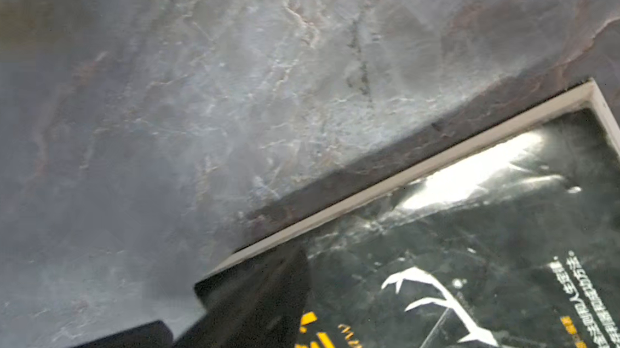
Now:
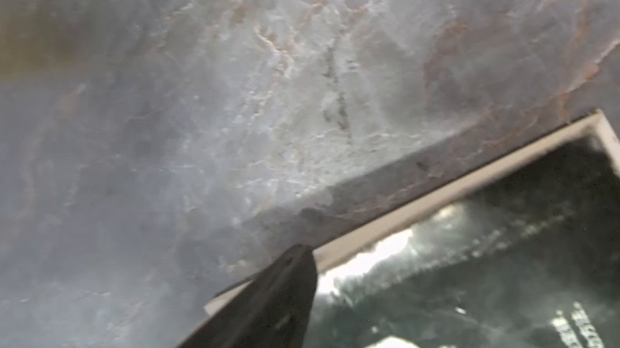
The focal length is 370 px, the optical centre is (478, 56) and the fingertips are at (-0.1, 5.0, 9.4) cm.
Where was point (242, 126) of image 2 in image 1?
[267, 92]
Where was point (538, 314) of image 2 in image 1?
[537, 258]
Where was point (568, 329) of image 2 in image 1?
[563, 271]
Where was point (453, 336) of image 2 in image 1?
[465, 271]
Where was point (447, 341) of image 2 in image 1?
[459, 275]
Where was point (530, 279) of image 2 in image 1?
[532, 229]
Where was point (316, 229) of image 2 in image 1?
[335, 185]
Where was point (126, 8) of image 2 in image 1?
out of view
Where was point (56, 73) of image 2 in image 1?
[75, 40]
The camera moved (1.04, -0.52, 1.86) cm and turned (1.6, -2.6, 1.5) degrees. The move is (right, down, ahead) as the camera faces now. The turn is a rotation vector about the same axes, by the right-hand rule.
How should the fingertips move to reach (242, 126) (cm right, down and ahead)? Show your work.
Match in image 1: (267, 92)
Lens distortion: small
Corrected for the turn = (267, 92) rotated by (-1.6, 2.6, -1.5) degrees = (289, 107)
Disparity in x = 289 - 242 = 47 px
Pixels from centre = 289 - 478 = -189 px
Depth = (focal length * move right - pixels from centre * move ahead) / disparity = (370 * 1.04 - (-189) * 1.86) / 47 = (384.8 - (-351.54)) / 47 = 736.34 / 47 = 15.7 cm
Right of the camera ~ -10.1 cm
Down from the camera ~ 2.8 cm
From the fingertips = (right, down, depth) - fingertips = (-10.1, 2.8, 15.7) - (-0.1, 5.0, 9.4) = (-10.0, -2.2, 6.3) cm
If I closed now, would that point be between the fingertips? no
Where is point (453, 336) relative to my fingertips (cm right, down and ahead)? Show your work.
Match in image 1: (465, 271)
Lens distortion: small
Corrected for the turn = (465, 271) rotated by (-1.6, 2.6, -1.5) degrees = (488, 285)
Disparity in y = 285 - 336 = -51 px
Pixels from centre = 285 - 56 = 229 px
Depth = (focal length * move down - pixels from centre * move ahead) / disparity = (370 * (-0.52) - 229 * 1.86) / (-51) = (-192.4 - 425.94) / (-51) = -618.34 / (-51) = 12.1 cm
Right of the camera ~ -0.8 cm
Down from the camera ~ 8.6 cm
From the fingertips = (right, down, depth) - fingertips = (-0.8, 8.6, 12.1) - (-0.1, 5.0, 9.4) = (-0.7, 3.6, 2.7) cm
If I closed now, would that point be between the fingertips? no
